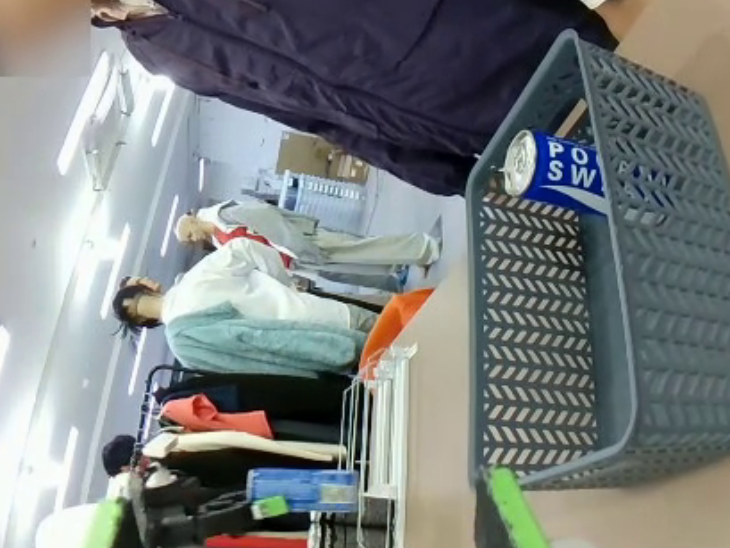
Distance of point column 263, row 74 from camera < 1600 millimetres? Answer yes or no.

Yes.

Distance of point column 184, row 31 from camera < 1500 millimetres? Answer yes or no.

Yes.

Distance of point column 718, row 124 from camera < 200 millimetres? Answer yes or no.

No.

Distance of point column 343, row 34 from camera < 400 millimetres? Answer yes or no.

No.

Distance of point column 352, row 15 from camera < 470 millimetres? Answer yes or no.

No.

